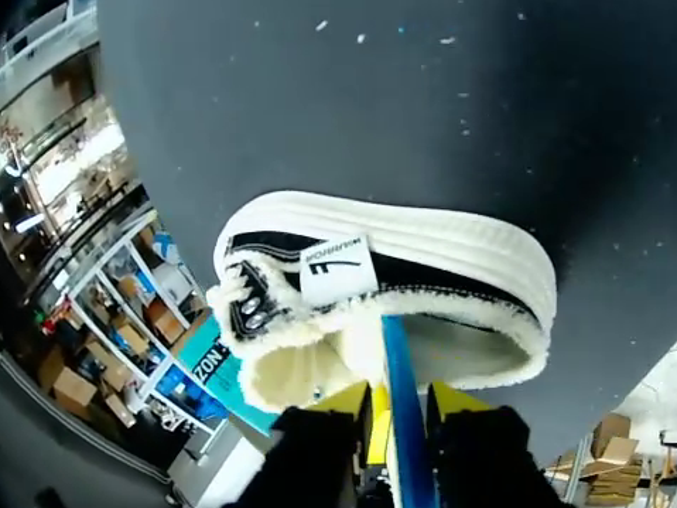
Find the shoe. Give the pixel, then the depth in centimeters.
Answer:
[390,290], 11.5 centimeters

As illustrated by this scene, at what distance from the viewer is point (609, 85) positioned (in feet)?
0.19

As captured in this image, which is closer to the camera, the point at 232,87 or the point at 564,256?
the point at 564,256

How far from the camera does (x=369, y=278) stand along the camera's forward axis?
125 mm

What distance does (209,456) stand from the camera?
3.16m

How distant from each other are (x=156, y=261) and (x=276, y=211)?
277.9cm

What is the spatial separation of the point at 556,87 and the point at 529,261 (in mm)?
72

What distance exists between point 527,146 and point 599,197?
3.7 cm

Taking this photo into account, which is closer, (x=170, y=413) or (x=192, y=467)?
(x=170, y=413)

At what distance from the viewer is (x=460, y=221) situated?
0.13 metres

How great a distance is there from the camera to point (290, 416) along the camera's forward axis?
0.255 feet

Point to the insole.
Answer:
(404, 487)

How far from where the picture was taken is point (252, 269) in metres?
0.18

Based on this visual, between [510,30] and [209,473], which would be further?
[209,473]

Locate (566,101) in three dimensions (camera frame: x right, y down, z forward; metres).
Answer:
(0.077, -0.057, 0.072)

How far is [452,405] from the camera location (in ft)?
0.25

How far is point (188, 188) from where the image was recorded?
12.39 inches

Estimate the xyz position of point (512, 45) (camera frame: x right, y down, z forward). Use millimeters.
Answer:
(56, -76, 73)

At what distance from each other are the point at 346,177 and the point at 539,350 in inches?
5.11
